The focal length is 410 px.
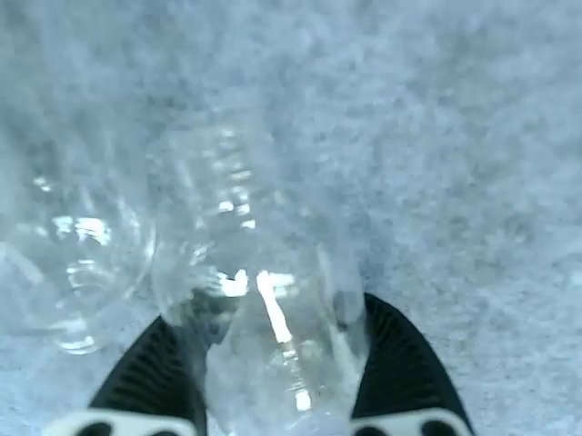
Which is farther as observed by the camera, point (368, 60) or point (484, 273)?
point (484, 273)

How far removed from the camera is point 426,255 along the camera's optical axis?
0.12m

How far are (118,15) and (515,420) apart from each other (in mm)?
190

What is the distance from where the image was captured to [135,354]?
0.302 feet

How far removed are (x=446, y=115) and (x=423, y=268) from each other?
1.89 inches

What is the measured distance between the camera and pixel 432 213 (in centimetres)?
11.2

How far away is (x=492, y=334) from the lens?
0.14 metres

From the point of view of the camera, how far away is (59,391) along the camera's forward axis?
197 millimetres

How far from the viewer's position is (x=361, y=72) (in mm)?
94

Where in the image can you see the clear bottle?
[255,263]

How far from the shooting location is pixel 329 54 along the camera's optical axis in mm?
93

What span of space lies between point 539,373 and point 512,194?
0.08m

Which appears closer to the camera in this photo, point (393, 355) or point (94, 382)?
point (393, 355)

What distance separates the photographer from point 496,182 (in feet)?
0.34

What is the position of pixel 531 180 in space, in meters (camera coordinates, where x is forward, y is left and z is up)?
(0.102, -0.057, 0.009)

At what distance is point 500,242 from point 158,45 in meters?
0.10

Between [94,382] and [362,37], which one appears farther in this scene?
[94,382]

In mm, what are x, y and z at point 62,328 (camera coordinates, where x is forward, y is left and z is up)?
(170, 98, -45)
